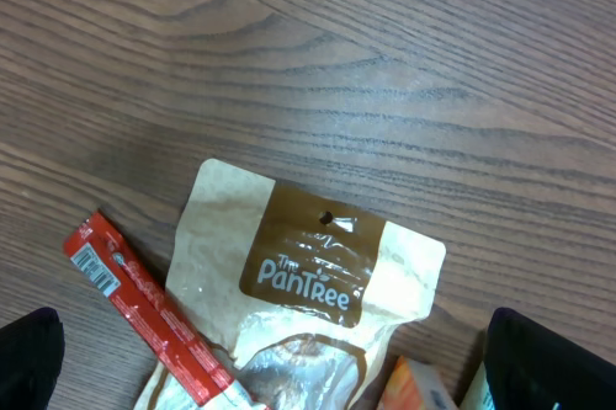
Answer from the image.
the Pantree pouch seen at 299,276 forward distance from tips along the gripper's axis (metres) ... 0.106
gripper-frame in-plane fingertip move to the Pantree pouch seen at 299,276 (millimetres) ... 18 to the right; 67 down
